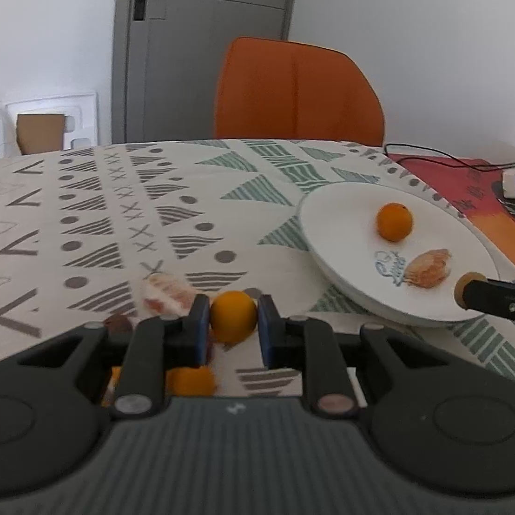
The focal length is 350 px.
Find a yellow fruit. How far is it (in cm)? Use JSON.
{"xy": [232, 310], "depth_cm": 13.1}
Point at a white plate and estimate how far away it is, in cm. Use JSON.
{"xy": [338, 214], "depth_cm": 33.7}
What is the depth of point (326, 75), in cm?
82.1
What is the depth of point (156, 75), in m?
1.53
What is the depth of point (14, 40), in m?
1.17
